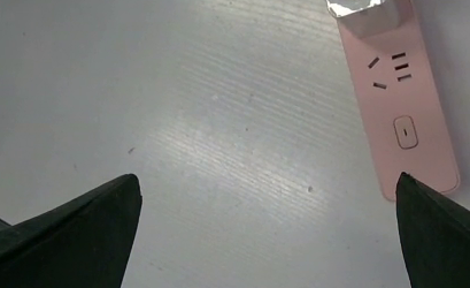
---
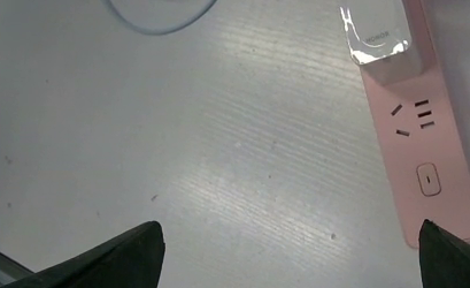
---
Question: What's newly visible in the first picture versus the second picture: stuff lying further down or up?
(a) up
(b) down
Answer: b

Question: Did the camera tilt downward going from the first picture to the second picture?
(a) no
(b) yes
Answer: a

